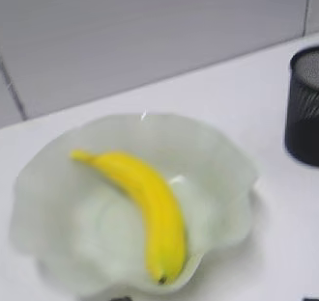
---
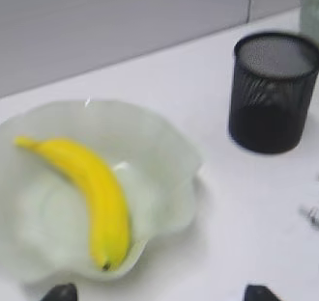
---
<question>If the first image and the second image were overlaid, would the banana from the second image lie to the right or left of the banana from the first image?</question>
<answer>left</answer>
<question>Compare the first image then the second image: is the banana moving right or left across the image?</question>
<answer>left</answer>
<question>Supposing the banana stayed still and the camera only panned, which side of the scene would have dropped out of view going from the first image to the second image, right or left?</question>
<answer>left</answer>
